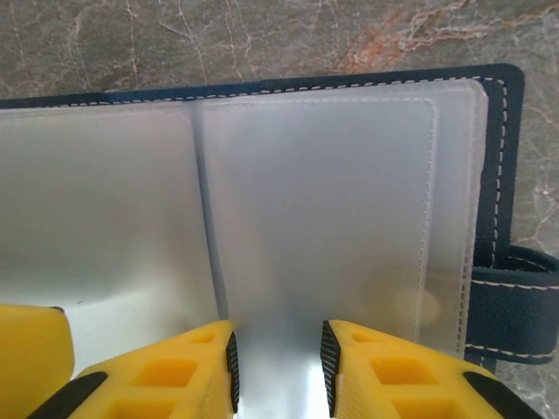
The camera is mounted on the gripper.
Give the 3D distance separating the surface at (x=401, y=79) and the light navy card holder near (x=500, y=175). I need it in cm.

3.2

How far away from the viewer does the light navy card holder near (x=500, y=175) sit in cm?

7.9

Estimate how far from the lens the surface at (x=401, y=79) is. I need it in cm.

8.1

Can you tell how far the surface at (x=421, y=301) is from the camera in cm?

7.7

between the surface at (x=185, y=378) and the surface at (x=46, y=224) which is further from camera

surface at (x=46, y=224)

Based on this photo, what's the distance between the surface at (x=185, y=378) and the surface at (x=486, y=174) in cm?

8.1

Say the depth of the surface at (x=286, y=168). I need it in cm.

8.1

